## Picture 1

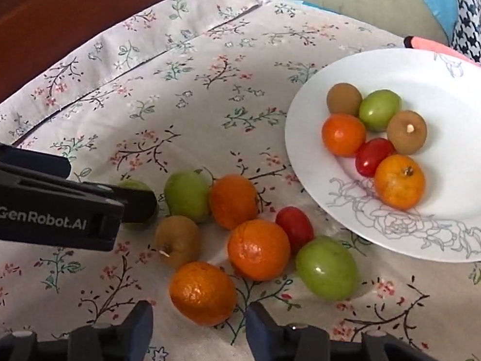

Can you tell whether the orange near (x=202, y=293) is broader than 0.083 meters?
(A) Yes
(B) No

(B) No

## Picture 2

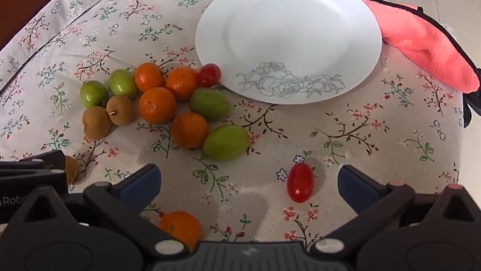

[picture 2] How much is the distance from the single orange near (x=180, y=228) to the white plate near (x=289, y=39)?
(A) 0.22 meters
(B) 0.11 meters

(A) 0.22 meters

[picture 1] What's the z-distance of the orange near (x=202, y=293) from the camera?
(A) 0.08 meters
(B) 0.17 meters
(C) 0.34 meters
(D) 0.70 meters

(B) 0.17 meters

